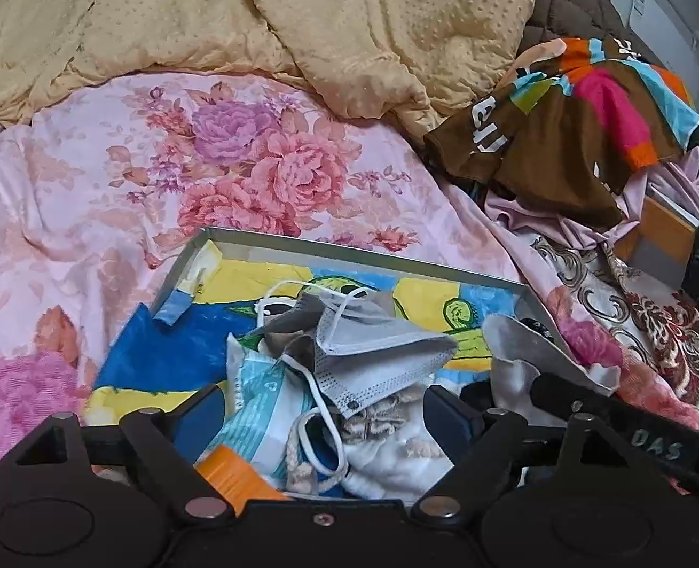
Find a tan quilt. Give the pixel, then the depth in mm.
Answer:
(224, 8), 554 mm

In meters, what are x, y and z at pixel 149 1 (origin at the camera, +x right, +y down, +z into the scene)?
(-0.334, -0.495, 0.498)

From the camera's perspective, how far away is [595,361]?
35.7 cm

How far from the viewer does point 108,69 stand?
464mm

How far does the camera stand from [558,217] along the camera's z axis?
0.506 metres

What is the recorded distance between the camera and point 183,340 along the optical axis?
0.912 feet

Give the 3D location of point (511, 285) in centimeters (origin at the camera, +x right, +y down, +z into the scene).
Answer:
(18.1, 0.1, 42.1)

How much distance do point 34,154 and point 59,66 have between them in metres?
0.227

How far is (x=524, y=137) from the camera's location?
1.739 ft

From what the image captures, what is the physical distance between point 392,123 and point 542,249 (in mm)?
314

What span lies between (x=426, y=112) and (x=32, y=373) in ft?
2.042

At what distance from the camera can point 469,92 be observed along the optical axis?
0.607 m

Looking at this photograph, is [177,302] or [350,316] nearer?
[350,316]

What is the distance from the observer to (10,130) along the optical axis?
359mm

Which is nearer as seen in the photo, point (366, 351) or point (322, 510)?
point (322, 510)

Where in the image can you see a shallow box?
(360,256)

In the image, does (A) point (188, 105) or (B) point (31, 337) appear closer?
(B) point (31, 337)

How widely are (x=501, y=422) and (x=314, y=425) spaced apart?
135 mm

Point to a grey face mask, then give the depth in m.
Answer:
[374,356], 0.211 m

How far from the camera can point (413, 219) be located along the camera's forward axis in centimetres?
51.1
